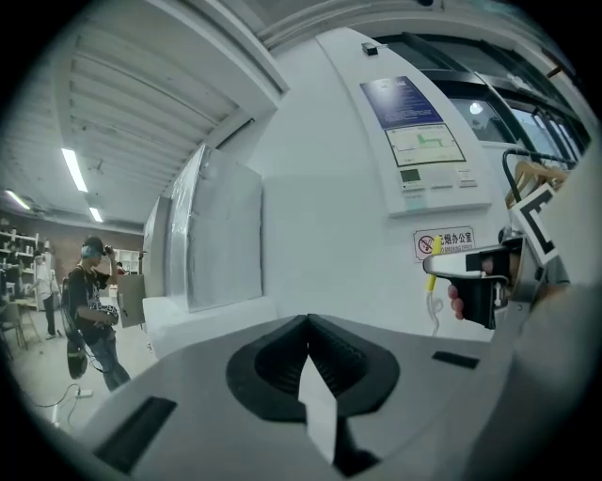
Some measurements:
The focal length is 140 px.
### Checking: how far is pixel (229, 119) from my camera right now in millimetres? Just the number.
1060

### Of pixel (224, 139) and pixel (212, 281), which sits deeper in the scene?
pixel (224, 139)

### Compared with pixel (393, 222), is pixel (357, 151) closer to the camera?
nope

